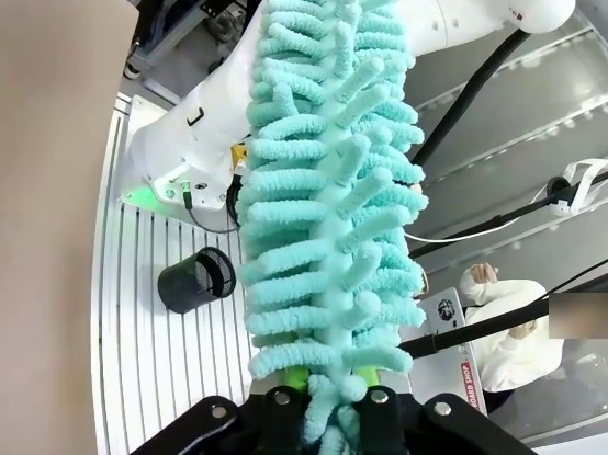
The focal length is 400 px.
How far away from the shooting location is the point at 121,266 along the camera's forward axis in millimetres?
563

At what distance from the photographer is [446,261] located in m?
2.433

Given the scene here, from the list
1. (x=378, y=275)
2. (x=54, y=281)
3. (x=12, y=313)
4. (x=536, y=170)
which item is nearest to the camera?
(x=378, y=275)

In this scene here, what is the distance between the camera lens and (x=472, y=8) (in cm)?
43.0

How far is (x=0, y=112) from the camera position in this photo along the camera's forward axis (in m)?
0.329

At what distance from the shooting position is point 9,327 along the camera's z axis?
0.908 ft

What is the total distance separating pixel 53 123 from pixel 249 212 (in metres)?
0.404

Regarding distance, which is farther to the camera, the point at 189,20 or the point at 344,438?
the point at 189,20

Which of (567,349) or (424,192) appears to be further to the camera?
(424,192)

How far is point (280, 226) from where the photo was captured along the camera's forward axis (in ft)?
0.393

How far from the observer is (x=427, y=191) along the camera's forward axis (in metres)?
2.630

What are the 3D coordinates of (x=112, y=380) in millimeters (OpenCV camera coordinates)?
(-264, 210, 475)

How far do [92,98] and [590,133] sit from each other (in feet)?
8.856

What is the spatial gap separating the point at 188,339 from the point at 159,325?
0.058 m

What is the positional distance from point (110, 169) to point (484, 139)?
2458mm

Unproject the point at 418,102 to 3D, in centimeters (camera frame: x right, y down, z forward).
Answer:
(87.2, -95.7, 284.8)

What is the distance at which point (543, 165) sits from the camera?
2.212 m

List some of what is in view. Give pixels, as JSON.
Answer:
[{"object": "strands", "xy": [329, 184]}]
